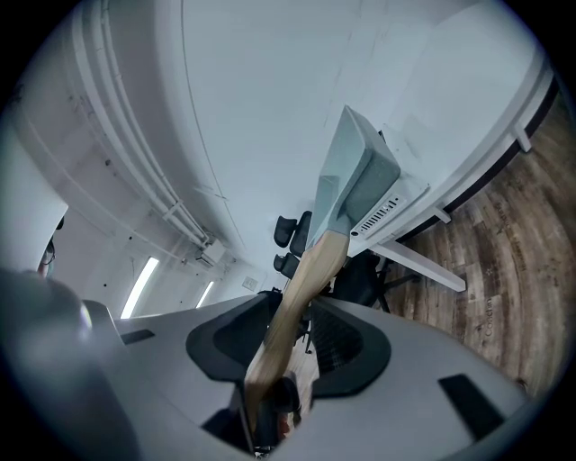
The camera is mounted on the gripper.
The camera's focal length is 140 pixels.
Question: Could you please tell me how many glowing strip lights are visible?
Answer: Two

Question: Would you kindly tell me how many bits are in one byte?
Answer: Eight bits

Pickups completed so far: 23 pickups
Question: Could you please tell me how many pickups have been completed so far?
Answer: 23 pickups

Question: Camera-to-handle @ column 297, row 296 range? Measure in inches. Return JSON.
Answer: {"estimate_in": 4.0}

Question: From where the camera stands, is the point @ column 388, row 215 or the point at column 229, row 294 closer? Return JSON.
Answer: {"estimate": "point @ column 388, row 215"}

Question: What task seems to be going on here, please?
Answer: Gripping a wooden-handled tool

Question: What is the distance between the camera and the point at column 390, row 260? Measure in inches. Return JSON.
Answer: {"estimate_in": 45.5}

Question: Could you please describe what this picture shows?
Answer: A tilted wide-angle view of a white room with a wood-look floor, where a gripper with black fingertips holds a tool with a wooden handle and a grey-green head.

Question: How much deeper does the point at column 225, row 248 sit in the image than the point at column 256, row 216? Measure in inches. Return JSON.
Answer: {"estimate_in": 118.1}

